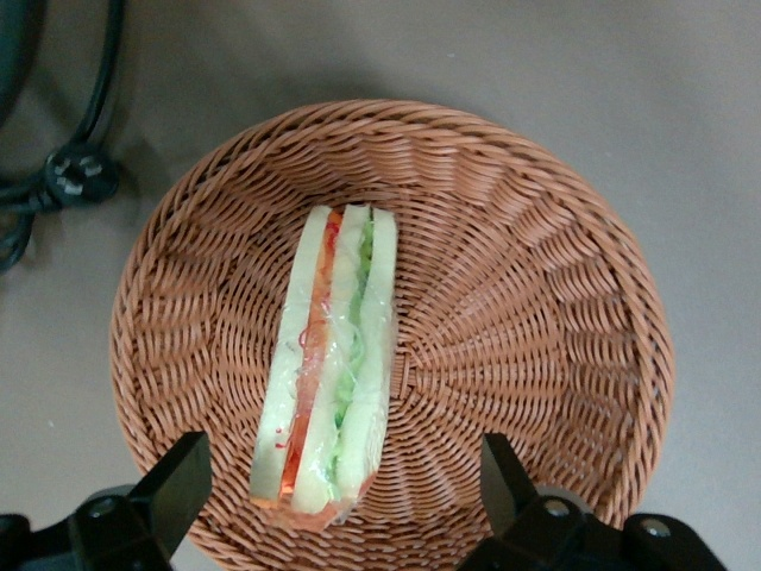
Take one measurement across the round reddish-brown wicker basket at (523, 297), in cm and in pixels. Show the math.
Physical size ≈ 28.5 cm
Edge pixels: (112, 335), (668, 335)
Size in the image = 668 − 112 = 556 px
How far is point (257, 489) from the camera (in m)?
0.177
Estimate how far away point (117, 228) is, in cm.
29.4
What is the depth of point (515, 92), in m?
0.253
